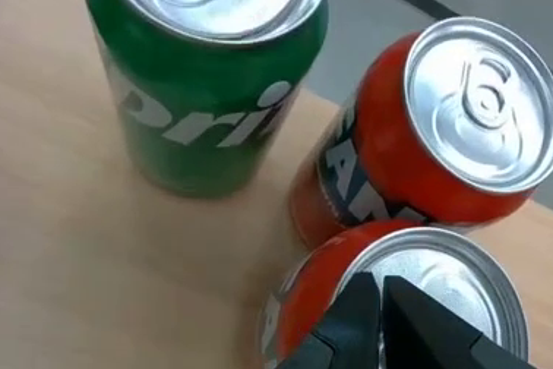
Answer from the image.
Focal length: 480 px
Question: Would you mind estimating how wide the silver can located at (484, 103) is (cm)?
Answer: approx. 5.4 cm

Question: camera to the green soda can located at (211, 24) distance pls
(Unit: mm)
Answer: approx. 114 mm

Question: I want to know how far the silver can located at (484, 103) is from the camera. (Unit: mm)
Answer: approx. 136 mm

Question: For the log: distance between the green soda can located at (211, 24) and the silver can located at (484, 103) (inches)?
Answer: approx. 3.0 in

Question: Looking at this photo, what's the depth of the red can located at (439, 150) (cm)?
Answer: approx. 12.8 cm

